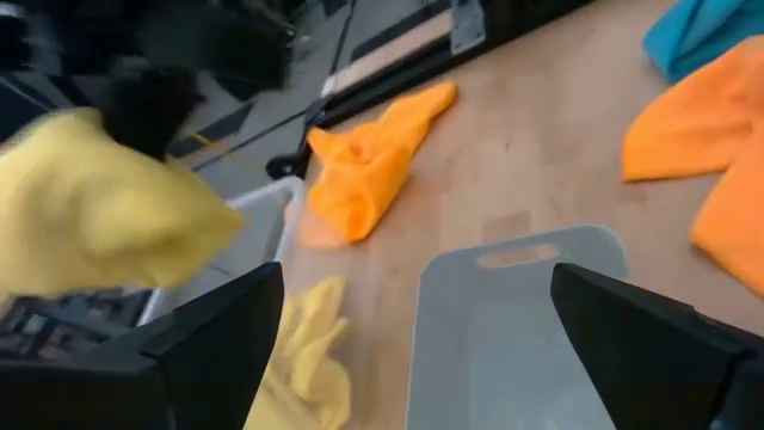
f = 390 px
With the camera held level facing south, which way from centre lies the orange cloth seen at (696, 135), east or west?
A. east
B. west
B. west
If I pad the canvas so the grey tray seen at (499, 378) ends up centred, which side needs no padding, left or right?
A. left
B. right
A. left
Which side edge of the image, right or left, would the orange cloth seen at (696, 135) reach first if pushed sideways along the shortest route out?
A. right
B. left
A. right
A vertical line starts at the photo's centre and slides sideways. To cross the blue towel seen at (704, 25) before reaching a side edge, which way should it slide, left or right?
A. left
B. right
B. right
